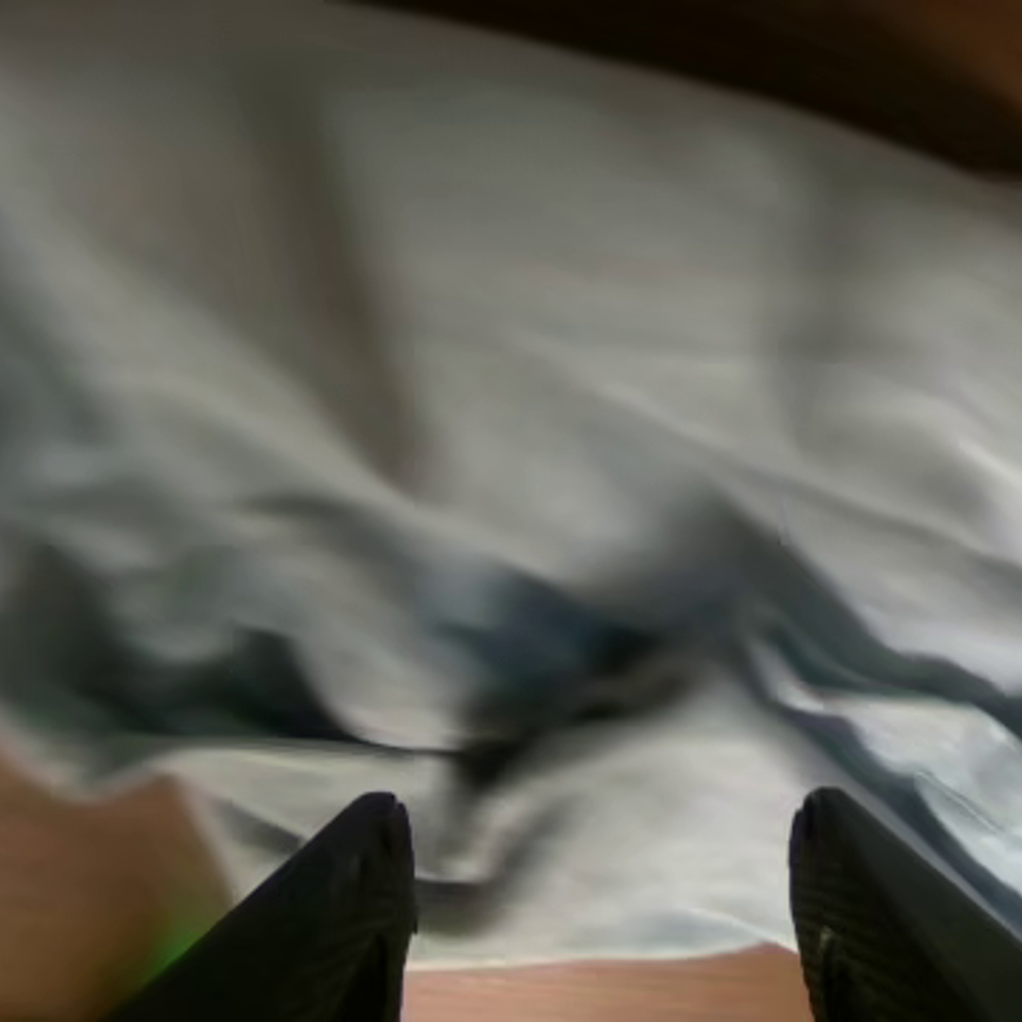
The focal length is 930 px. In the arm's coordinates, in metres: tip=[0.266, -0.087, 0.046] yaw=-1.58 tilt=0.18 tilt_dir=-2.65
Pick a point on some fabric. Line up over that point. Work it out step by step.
Fabric: pixel (503, 441)
Going straight down, the gripper lands at: (567, 522)
Gap right in the image ≈ -0.009 m
Gap up in the image ≈ 0.015 m
Image right, in the arm's axes = (cos(yaw), sin(yaw)) = (cos(-1.58), sin(-1.58)) = (-0.009, -1.000)
Image up, in the arm's axes = (-sin(yaw), cos(yaw)) = (1.000, -0.009)
Move = gap right × image right + gap up × image up = -0.009 × (-0.009, -1.000) + 0.015 × (1.000, -0.009) = (0.015, 0.009) m
New position = tip + move = (0.266, -0.087) + (0.015, 0.009) = (0.281, -0.078) m
Distance to move = √(0.015² + 0.009²) = 0.017 m
Lined up before moving (within 0.02 m)? 0.017 < 0.02, so yes
